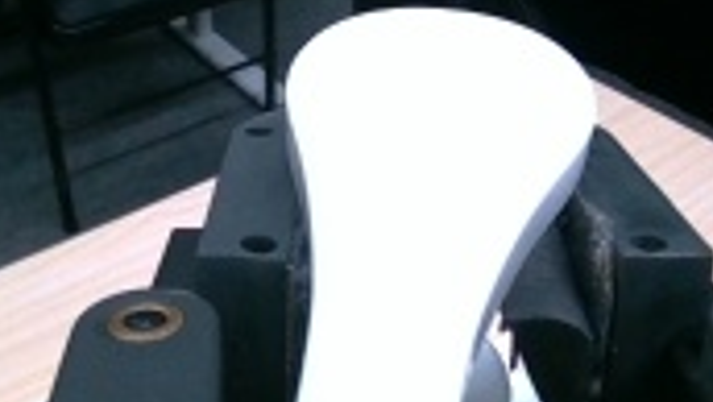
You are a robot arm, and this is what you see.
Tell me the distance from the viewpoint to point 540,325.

0.083 m

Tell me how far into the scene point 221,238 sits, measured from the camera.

0.082 m

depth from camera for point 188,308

0.073 m

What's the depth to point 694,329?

0.082 m

